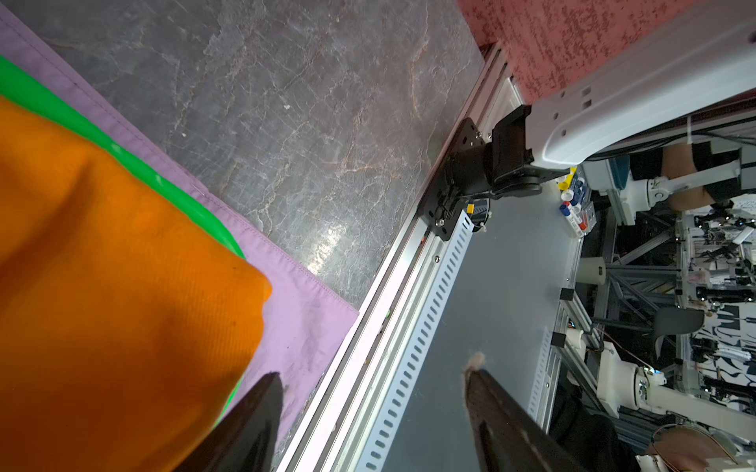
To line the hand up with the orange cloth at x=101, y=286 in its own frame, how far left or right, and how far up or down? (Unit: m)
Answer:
0.091m to the left; 0.034m up.
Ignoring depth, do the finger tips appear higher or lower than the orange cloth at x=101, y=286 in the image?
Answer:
Lower.
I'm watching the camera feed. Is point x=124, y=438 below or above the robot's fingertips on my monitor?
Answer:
Below.
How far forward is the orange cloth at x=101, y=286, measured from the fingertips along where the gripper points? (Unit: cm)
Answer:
0.8cm.
